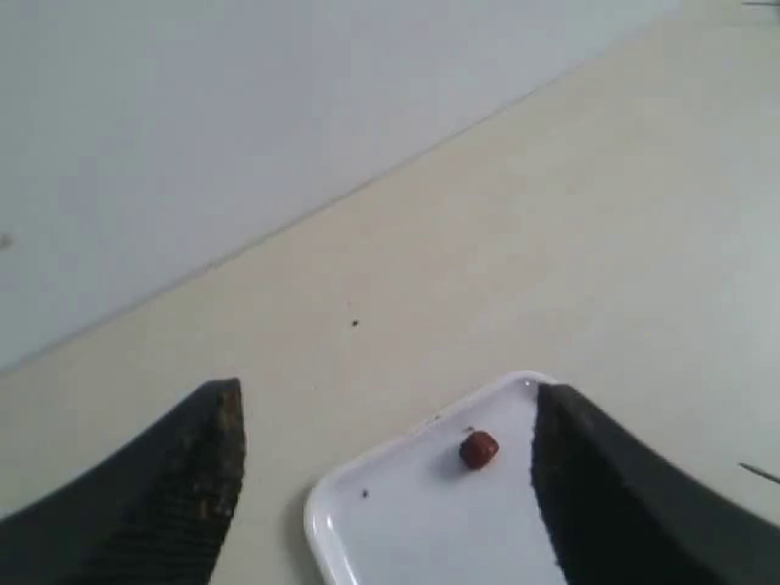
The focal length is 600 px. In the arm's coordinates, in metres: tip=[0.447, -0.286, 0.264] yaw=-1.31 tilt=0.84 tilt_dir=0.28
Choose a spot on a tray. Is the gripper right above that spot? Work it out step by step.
Tray: at (414, 536)
Going straight down, the gripper lands at: (402, 530)
Offset right in the picture ~ 0.007 m
Offset up in the picture ~ -0.004 m
Picture right, in the arm's axes = (cos(yaw), sin(yaw)) = (cos(-1.31), sin(-1.31)) = (0.258, -0.966)
Picture up, in the arm's axes = (-sin(yaw), cos(yaw)) = (0.966, 0.258)
Move = offset right * picture right + offset up * picture up = 0.007 * (0.258, -0.966) + (-0.004) * (0.966, 0.258) = (-0.002, -0.008) m
New position = tip + move = (0.447, -0.286) + (-0.002, -0.008) = (0.445, -0.294) m
Length of the move = sqrt((-0.002)**2 + (-0.008)**2) = 0.008 m
Lined up (within 0.02 m)? 0.008 < 0.02, so yes
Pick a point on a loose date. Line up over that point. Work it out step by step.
Loose date: at (478, 450)
Going straight down, the gripper lands at: (402, 530)
Offset right in the picture ~ 0.048 m
Offset up in the picture ~ 0.044 m
Picture right, in the arm's axes = (cos(yaw), sin(yaw)) = (cos(-1.31), sin(-1.31)) = (0.258, -0.966)
Picture up, in the arm's axes = (-sin(yaw), cos(yaw)) = (0.966, 0.258)
Move = offset right * picture right + offset up * picture up = 0.048 * (0.258, -0.966) + 0.044 * (0.966, 0.258) = (0.055, -0.035) m
New position = tip + move = (0.447, -0.286) + (0.055, -0.035) = (0.502, -0.321) m
Length of the move = sqrt(0.055**2 + (-0.035)**2) = 0.065 m
Lined up before the move (within 0.02 m)? 0.065 >= 0.02, so no
